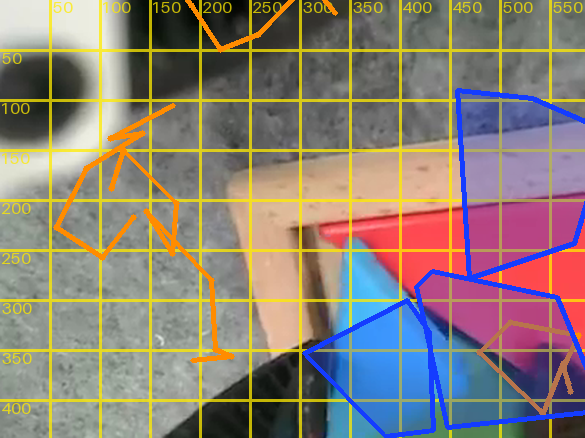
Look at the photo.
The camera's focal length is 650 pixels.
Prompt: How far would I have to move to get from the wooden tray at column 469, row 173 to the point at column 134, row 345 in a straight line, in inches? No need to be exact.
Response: approx. 3 inches

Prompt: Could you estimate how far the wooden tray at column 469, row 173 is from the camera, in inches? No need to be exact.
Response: approx. 4 inches

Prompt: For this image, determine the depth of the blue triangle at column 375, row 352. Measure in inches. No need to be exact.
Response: approx. 5 inches

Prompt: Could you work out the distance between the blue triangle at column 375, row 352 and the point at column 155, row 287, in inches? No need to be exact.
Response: approx. 2 inches

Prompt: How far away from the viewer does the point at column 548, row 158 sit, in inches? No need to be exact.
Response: approx. 4 inches

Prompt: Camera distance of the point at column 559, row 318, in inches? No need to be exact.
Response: approx. 5 inches

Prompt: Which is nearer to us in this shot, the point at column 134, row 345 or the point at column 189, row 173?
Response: the point at column 189, row 173

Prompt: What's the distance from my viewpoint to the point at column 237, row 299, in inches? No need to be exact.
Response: approx. 5 inches

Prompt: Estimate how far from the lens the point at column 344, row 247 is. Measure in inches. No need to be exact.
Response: approx. 5 inches

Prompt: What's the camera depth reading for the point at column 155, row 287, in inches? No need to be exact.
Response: approx. 5 inches

